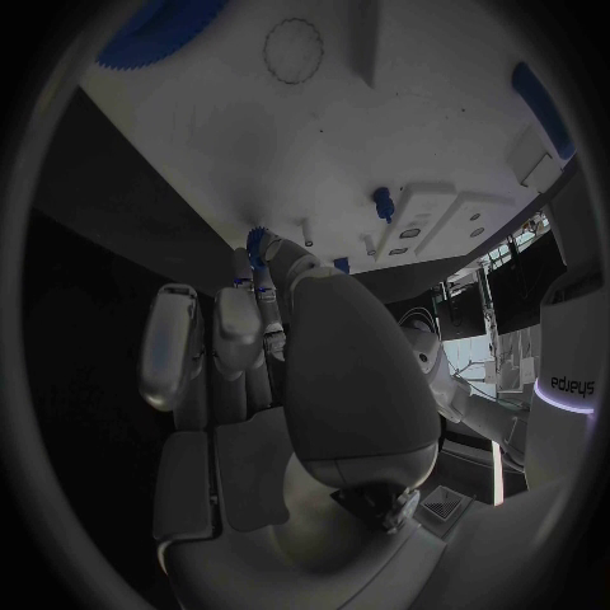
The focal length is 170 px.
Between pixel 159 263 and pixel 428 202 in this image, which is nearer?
pixel 428 202

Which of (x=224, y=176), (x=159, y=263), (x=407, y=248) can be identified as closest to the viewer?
(x=224, y=176)

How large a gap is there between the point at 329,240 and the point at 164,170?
152mm

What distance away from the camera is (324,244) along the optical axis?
0.587 ft

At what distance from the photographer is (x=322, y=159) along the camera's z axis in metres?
0.087

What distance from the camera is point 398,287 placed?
0.410 m

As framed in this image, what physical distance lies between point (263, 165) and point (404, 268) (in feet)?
0.961

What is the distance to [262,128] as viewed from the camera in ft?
0.217

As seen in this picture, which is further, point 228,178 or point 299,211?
point 299,211

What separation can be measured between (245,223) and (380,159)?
0.347 feet

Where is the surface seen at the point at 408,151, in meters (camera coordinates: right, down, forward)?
(0.069, -0.078, 0.080)

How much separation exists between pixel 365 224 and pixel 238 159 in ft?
0.400

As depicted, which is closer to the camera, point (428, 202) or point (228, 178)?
point (228, 178)

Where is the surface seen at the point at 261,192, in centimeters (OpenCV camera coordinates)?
(-2.7, -6.0, 10.3)

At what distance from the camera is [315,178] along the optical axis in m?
0.100

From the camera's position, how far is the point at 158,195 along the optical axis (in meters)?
0.081

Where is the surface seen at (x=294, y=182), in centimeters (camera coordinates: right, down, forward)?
(-0.5, -6.3, 10.1)

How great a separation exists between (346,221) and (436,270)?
0.316 m

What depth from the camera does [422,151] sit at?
0.078m

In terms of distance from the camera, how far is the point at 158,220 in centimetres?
10.0

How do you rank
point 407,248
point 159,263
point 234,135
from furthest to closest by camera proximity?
1. point 407,248
2. point 159,263
3. point 234,135

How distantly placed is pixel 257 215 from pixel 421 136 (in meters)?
0.122

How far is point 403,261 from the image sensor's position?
242mm
